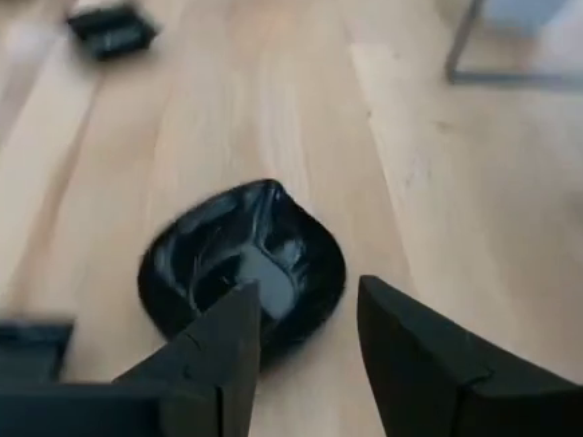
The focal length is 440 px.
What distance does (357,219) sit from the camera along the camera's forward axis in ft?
0.82

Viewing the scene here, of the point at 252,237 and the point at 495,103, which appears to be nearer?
the point at 252,237

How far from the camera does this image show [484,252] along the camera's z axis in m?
0.24

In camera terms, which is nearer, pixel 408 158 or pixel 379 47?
pixel 408 158

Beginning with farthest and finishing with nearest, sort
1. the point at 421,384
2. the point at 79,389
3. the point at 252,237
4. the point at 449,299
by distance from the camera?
the point at 449,299, the point at 252,237, the point at 421,384, the point at 79,389

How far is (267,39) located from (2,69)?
0.672ft

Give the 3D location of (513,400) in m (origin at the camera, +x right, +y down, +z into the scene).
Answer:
(0.025, 0.021, 0.051)

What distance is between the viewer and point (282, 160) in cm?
27.3

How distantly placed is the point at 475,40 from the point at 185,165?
287 millimetres

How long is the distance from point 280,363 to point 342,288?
0.04 m

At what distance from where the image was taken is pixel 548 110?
0.34 m

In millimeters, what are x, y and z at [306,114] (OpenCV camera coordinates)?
(10, -72, 304)

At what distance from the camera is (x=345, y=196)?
25.9 cm

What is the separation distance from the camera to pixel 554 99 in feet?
1.13

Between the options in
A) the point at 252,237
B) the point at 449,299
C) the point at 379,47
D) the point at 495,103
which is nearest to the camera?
the point at 252,237

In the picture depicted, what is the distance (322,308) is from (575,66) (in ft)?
1.12

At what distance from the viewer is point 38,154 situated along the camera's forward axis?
0.25 m

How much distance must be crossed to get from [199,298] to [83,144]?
0.15 metres

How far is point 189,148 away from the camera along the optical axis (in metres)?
0.27

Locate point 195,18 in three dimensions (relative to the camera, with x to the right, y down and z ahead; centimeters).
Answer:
(-8.5, -17.6, 37.6)

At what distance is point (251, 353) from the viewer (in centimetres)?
8.2

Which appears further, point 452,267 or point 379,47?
point 379,47

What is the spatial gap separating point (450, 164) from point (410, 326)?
0.23 metres
